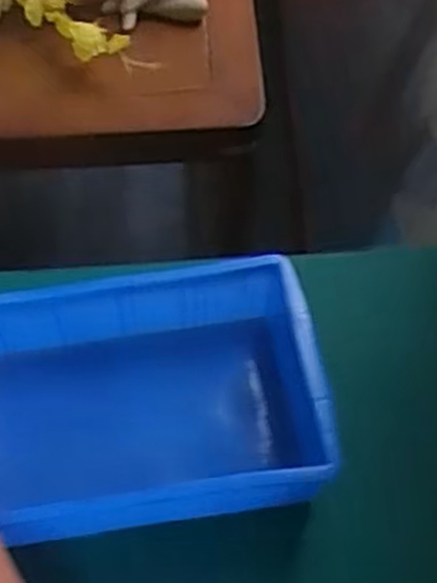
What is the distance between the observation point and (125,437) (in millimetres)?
681

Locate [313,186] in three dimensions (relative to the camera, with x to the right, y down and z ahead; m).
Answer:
(0.212, -0.232, 1.892)

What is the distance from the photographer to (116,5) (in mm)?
1013

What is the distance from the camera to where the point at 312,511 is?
0.633 m

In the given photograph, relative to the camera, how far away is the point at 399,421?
0.684 metres

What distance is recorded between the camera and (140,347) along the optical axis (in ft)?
2.364

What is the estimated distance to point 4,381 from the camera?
0.698 metres

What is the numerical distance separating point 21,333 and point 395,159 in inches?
50.36

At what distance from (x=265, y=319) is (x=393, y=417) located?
0.137 metres

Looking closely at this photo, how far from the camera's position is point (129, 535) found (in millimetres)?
623

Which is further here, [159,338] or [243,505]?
[159,338]

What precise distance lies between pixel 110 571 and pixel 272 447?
0.553 feet

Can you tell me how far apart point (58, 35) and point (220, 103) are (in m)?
0.218

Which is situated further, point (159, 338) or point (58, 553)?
point (159, 338)

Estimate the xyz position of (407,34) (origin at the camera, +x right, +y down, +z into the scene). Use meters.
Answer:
(0.380, -0.515, 1.755)

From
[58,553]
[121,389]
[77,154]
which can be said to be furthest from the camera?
[77,154]

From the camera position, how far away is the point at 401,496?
2.121 feet

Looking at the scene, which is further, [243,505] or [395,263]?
[395,263]

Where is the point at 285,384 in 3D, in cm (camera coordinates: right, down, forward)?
(5.7, 7.9, 68.7)

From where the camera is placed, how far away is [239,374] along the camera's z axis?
701 millimetres

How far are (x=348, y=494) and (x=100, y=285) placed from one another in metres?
0.263

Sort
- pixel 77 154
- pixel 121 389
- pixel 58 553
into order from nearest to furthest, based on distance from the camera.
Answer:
pixel 58 553 → pixel 121 389 → pixel 77 154

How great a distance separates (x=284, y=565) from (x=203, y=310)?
22.9 cm
